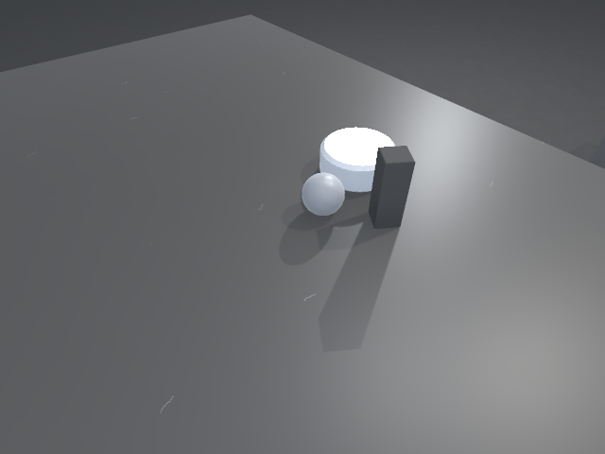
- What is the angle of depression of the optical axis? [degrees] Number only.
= 44
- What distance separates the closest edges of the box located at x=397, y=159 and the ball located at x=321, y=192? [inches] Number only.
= 1
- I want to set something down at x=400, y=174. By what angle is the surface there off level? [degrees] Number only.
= 90
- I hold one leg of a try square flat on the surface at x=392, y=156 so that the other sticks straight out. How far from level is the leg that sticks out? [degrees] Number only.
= 90
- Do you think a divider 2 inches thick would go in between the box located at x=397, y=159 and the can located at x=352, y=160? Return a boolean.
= False
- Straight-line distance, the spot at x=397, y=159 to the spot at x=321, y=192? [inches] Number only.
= 3
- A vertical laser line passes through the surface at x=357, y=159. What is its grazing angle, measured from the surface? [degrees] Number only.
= 90
